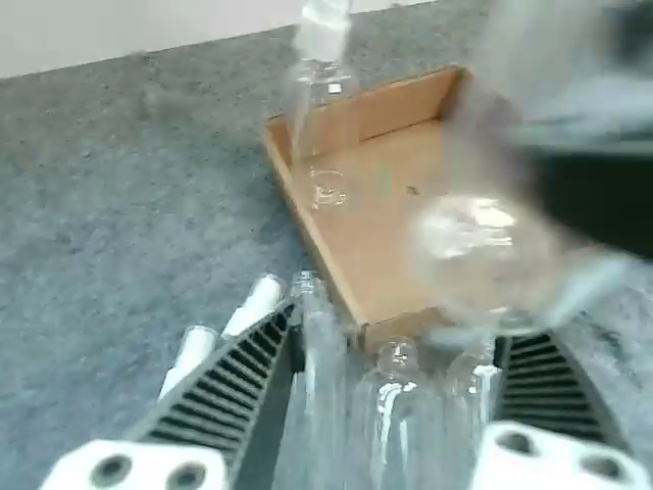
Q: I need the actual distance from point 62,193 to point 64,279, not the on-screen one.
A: 7 cm
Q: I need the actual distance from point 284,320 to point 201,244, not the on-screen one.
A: 19 cm
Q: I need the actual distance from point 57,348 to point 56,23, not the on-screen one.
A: 29 cm
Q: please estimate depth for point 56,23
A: 39 cm
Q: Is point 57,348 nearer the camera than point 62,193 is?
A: yes
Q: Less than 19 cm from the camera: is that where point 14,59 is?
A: no
